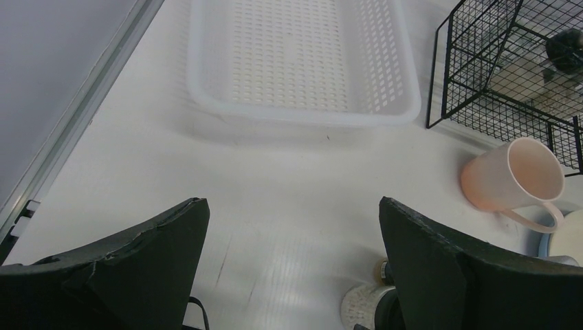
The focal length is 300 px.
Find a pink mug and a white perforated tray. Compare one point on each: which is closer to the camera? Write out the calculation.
Pink mug: at (513, 178), depth ≈ 36.6 cm
White perforated tray: at (300, 61), depth ≈ 45.7 cm
Depths: 36.6 < 45.7
Closer: pink mug
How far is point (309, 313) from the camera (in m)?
0.346
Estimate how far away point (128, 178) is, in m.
0.351
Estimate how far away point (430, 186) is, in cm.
44.0
